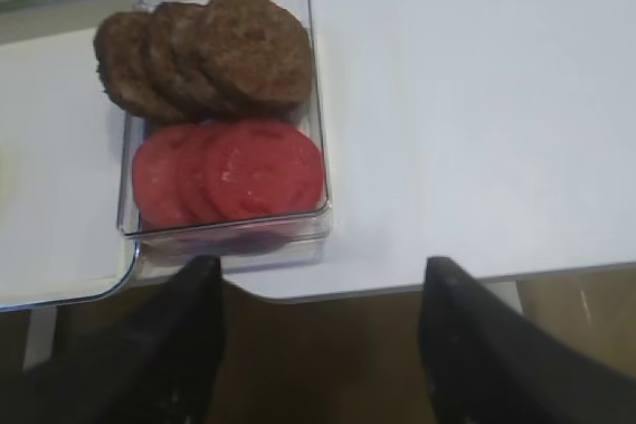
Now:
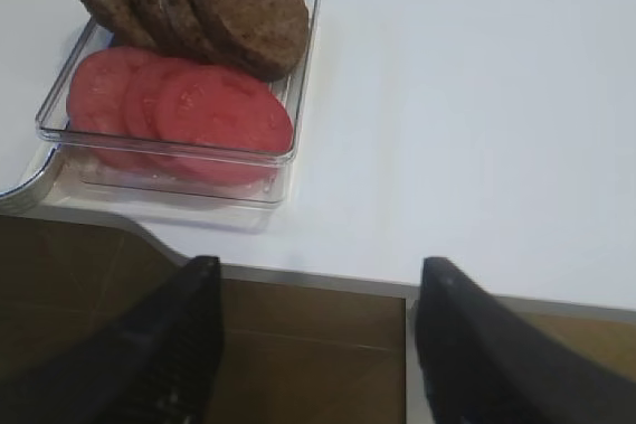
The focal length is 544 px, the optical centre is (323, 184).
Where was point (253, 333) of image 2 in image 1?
hidden
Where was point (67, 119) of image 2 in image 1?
[138, 211]
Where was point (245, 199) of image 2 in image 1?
[299, 235]
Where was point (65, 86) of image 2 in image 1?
[128, 184]
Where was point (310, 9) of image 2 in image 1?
[307, 28]
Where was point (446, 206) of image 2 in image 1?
[473, 194]
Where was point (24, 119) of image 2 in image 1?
[99, 205]
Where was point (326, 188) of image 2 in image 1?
[364, 203]
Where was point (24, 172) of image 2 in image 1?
[117, 255]
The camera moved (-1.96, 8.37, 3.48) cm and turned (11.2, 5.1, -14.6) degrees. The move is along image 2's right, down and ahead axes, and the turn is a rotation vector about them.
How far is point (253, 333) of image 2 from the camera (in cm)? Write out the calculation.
Same point in image 1: hidden, so can't triangulate
Estimated depth ≈ 106.7 cm
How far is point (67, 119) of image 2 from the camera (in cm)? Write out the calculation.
Same point in image 1: (138, 211)
Lens distortion: small
With the camera's turn undone = (138, 211) rotated by (-11.2, -5.1, 14.6) degrees = (63, 264)
Disparity in y = 264 − 119 = 145 px
Pixels from centre = 264 − 184 = 80 px
Depth = (focal length × move down − pixels from centre × move ahead) ÷ disparity = (544 × 8.37 − 80 × 3.48) ÷ 145 = (4553.28 − 278.4) ÷ 145 = 4274.88 ÷ 145 = 29.5 cm
